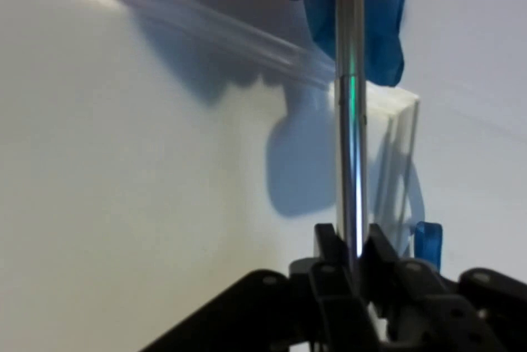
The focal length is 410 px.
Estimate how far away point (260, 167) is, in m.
0.250
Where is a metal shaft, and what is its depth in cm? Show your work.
Position in the image: (351, 197)
Endpoints: (336, 145), (366, 144)
Apparent size = √((366 − 336)² + (145 − 144)²) = 30 px
Real size ≈ 1.2 cm
Depth = focal length × real size / apparent size = 410 × 1.2 / 30 = 16.4 cm
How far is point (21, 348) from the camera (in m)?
0.202
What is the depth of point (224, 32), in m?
0.256
